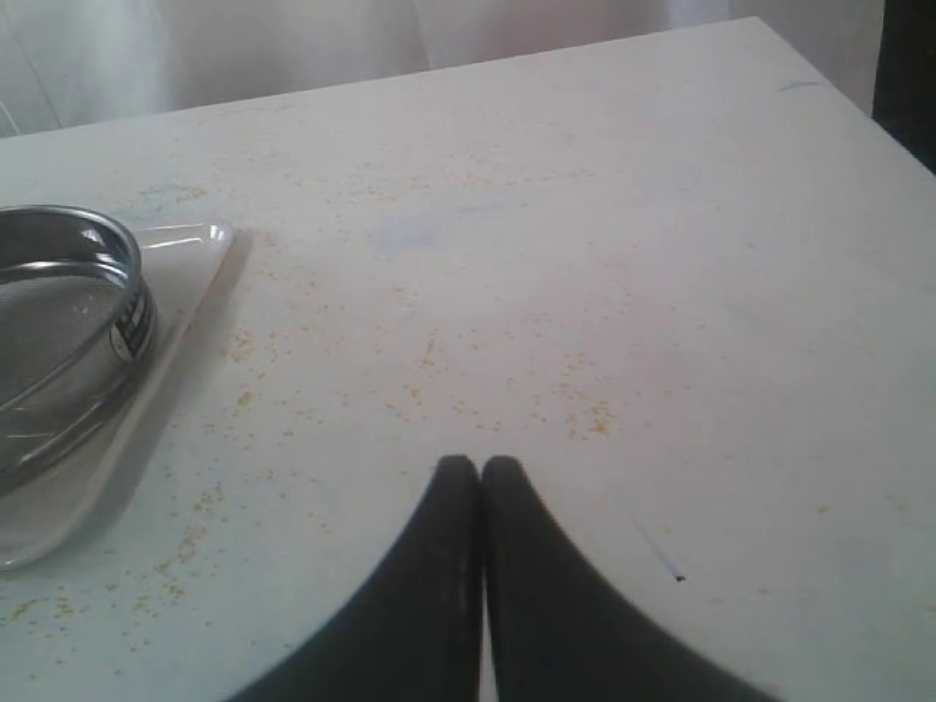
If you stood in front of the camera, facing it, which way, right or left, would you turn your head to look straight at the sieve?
right
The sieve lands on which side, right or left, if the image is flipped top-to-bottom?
left
